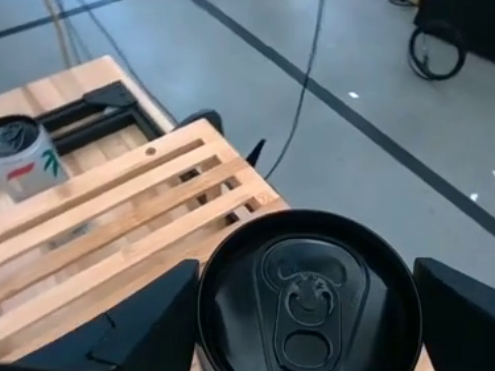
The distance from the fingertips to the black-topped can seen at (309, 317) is 0.6 in.
